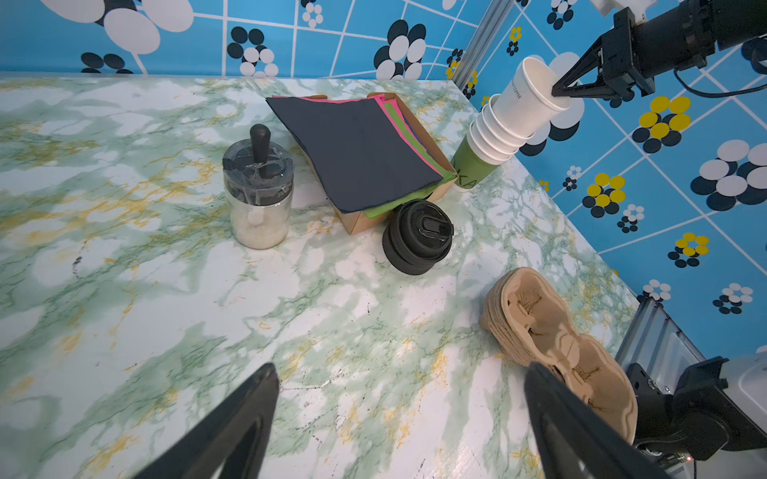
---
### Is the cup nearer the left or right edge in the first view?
Right.

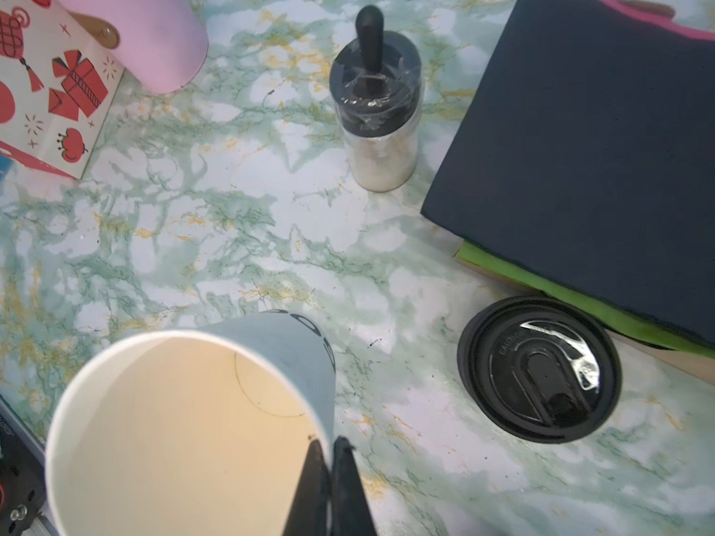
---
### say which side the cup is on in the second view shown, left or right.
Left.

